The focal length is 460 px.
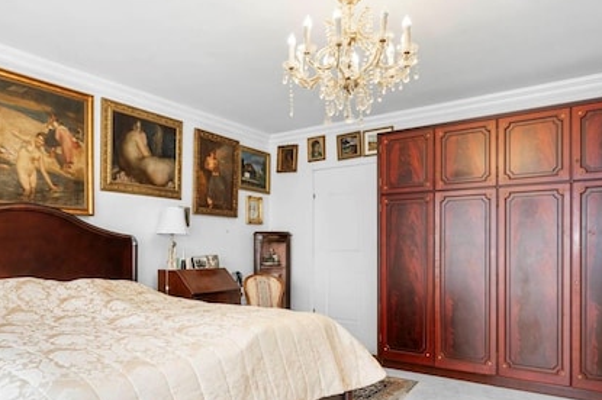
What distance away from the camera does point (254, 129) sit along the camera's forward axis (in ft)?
18.7

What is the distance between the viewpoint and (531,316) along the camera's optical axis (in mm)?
3791

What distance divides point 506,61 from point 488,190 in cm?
100

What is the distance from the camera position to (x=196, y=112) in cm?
486

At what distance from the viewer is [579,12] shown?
3.12 meters

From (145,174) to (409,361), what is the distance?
2991 millimetres

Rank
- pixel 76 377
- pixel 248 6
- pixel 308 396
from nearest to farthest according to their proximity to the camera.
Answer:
pixel 76 377 < pixel 308 396 < pixel 248 6

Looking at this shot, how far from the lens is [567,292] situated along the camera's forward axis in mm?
3693

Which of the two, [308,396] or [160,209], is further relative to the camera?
[160,209]

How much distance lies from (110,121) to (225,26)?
1.53 meters

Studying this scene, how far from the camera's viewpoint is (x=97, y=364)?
59.8 inches

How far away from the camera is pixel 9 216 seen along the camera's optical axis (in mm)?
3021

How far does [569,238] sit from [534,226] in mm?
245

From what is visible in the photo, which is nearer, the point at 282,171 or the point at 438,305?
the point at 438,305

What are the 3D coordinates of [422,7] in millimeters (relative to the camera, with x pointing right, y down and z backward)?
(705, -1132, -2972)

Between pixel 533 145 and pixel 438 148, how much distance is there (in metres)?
0.72

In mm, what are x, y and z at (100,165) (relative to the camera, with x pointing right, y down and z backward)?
(-1739, -293, -3862)

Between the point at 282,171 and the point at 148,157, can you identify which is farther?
the point at 282,171

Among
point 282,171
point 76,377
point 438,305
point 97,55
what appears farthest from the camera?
point 282,171

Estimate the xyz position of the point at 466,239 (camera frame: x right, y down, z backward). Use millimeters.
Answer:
(1389, 357, -4113)

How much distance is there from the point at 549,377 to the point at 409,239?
1511 mm

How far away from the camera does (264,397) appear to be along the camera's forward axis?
204cm

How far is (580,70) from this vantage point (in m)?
4.12
